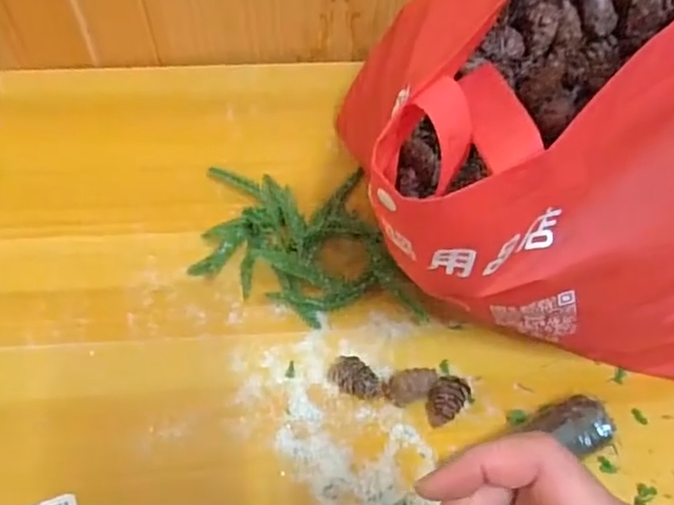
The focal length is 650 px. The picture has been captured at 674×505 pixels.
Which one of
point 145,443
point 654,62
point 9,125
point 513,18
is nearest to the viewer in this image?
point 654,62

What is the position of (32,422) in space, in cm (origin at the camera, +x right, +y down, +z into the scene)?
(-20.3, 11.7, 42.8)

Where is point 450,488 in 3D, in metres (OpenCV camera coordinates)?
(0.036, 0.076, 0.195)

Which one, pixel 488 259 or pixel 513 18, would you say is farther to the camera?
pixel 513 18

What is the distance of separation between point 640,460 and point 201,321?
0.32 metres

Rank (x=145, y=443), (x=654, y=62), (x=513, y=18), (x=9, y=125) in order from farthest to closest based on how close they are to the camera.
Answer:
(x=9, y=125)
(x=513, y=18)
(x=145, y=443)
(x=654, y=62)

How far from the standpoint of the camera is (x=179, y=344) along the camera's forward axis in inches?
18.37

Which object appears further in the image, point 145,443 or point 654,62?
point 145,443

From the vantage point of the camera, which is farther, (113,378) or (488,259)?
(113,378)

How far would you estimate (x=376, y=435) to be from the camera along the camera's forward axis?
420 millimetres

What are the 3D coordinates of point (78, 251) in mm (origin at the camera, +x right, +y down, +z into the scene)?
(-200, 6, 525)

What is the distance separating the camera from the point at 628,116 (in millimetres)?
331

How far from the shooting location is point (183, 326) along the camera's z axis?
0.48m

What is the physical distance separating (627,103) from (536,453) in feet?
0.66

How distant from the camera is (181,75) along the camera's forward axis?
2.202 feet

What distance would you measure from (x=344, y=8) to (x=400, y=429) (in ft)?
1.33

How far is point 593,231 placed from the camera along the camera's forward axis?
366mm

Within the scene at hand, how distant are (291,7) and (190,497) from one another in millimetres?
449

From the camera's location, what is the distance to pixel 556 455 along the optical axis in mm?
190

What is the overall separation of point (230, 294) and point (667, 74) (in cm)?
31.2

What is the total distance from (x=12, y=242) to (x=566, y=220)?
417mm

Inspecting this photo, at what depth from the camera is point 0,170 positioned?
58.2 cm

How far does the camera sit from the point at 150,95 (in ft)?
2.14
